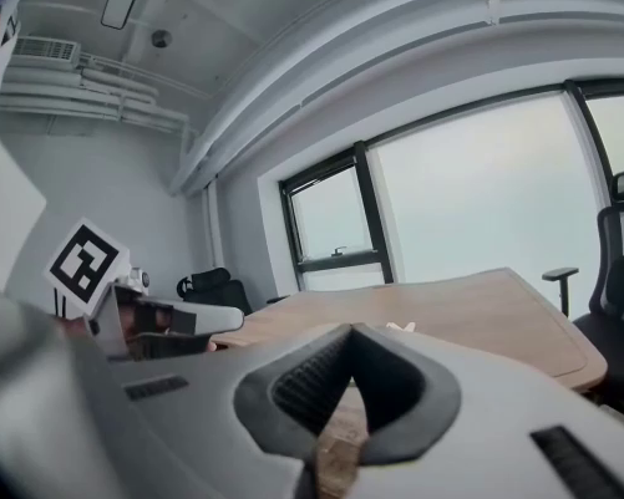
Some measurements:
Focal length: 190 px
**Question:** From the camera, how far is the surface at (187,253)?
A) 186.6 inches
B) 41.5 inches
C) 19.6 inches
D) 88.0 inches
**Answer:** D)

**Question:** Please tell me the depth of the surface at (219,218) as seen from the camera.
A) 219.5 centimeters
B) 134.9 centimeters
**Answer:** A)

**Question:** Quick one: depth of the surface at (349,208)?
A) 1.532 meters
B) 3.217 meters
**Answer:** A)

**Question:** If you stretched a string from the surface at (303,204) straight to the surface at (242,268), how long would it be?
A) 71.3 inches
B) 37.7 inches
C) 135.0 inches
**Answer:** B)

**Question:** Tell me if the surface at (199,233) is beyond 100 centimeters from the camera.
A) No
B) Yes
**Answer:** B)

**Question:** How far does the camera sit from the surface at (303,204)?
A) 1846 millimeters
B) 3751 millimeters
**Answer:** A)

